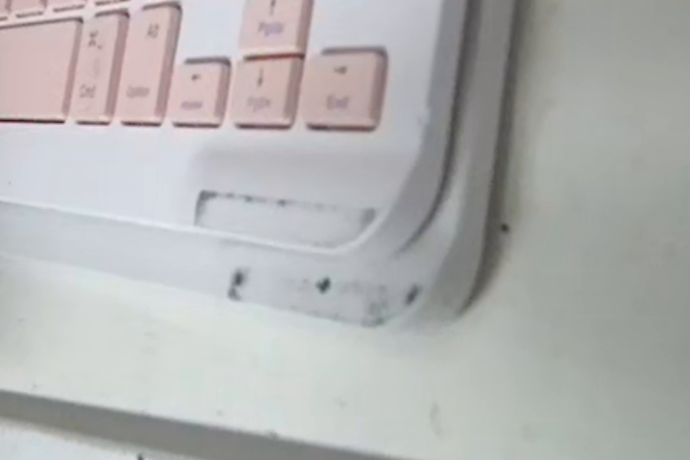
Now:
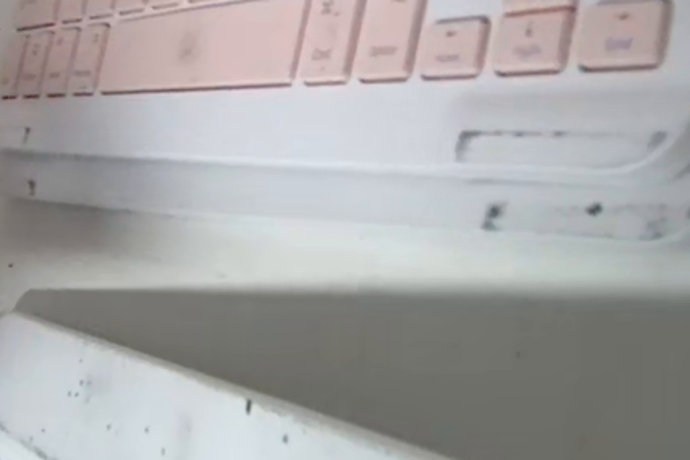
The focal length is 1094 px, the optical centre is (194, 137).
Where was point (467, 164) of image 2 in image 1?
[207, 227]
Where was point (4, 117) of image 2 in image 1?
out of view
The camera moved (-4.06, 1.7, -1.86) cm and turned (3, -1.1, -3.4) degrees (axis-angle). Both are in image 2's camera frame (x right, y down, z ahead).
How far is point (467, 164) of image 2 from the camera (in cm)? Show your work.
In image 1: (207, 227)
Lens distortion: small
Corrected for the turn = (207, 227) rotated by (-3, 1.1, 3.4) degrees = (221, 286)
Parallax in x = 221 - 467 = -246 px
Pixels from centre = 221 - 194 = 27 px
Depth = (focal length * move right - pixels from centre * move ahead) / parallax = (1094 * (-4.06) - 27 * (-1.86)) / (-246) = (-4441.64 - (-50.22)) / (-246) = -4391.42 / (-246) = 17.9 cm
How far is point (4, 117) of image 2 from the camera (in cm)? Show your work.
In image 1: out of view, so can't triangulate
Depth by eye: about 34.1 cm
